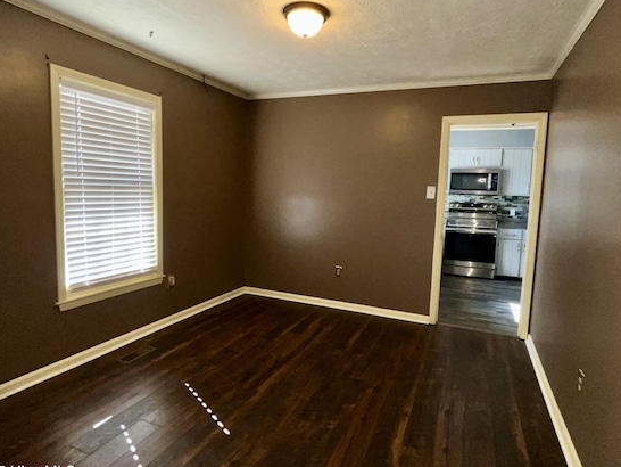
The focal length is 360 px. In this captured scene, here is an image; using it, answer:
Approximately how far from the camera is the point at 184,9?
225 centimetres

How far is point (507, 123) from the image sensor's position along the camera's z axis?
3298 millimetres

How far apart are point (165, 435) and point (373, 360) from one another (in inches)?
62.4

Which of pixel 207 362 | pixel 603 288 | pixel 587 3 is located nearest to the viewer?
pixel 603 288

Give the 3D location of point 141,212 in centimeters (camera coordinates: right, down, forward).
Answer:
(-146, -19, 318)

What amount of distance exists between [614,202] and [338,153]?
2.79 m

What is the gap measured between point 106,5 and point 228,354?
8.48ft

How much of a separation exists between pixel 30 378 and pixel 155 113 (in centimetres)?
219

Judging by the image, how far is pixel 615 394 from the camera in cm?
140

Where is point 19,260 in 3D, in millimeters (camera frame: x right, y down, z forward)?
(-1856, 168, 2384)

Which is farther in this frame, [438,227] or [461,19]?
[438,227]

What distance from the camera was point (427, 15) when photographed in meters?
2.17

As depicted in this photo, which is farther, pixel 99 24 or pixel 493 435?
pixel 99 24

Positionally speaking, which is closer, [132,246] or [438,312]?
[132,246]

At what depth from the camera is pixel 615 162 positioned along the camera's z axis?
1.54 m

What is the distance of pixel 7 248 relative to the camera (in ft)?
7.60

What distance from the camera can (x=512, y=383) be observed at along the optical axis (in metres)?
2.61

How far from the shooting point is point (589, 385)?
169cm

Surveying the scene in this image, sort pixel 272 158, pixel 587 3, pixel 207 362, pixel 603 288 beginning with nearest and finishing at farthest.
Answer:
pixel 603 288
pixel 587 3
pixel 207 362
pixel 272 158

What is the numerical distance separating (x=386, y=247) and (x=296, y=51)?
2138 mm

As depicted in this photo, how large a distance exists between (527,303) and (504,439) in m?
1.68

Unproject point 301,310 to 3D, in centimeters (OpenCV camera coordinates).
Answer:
(-9, 86, 410)

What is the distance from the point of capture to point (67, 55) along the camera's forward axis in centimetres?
251
